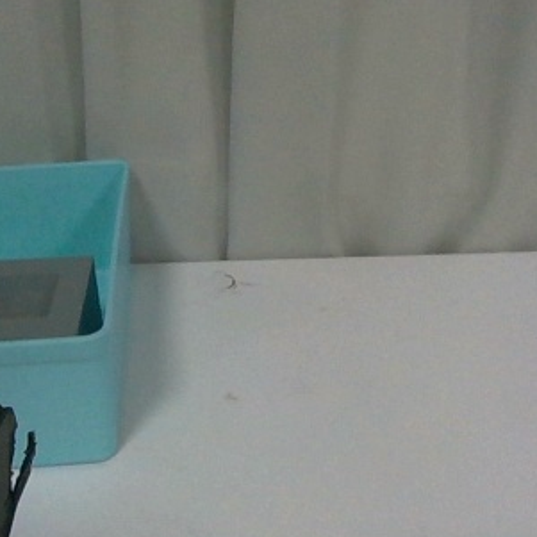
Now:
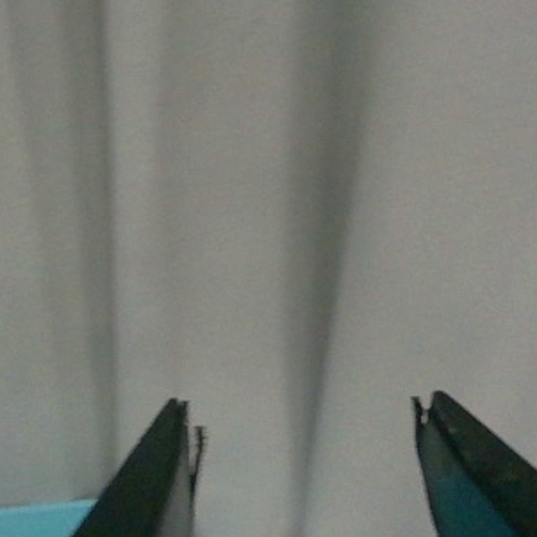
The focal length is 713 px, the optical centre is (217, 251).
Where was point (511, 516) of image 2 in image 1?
on the gripper
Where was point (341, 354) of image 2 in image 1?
[243, 24]
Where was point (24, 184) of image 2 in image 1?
out of view
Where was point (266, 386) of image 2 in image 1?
[194, 62]
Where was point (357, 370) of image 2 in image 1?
[256, 39]
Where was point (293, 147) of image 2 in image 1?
out of view
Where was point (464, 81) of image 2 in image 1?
out of view
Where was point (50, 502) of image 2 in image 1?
[40, 167]
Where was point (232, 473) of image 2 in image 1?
[173, 143]
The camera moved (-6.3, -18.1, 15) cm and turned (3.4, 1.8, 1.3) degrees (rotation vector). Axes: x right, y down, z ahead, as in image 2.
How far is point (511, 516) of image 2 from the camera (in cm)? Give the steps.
Match in image 1: it moves with the camera, so can't triangulate
Depth by eye: about 7.4 cm
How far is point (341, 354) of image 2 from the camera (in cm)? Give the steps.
Match in image 1: (243, 24)
Lens distortion: small
Without the rotation = (243, 24) rotated by (-3.4, -1.8, -1.3) degrees = (216, 70)
Shift in y = 70 - 354 = -284 px
Pixels from centre = 70 - 251 = -181 px
Depth = (focal length * move down - pixels from centre * move ahead) / shift = (713 * (-18.1) - (-181) * 15) / (-284) = (-12905.3 - (-2715)) / (-284) = -10190.3 / (-284) = 35.9 cm
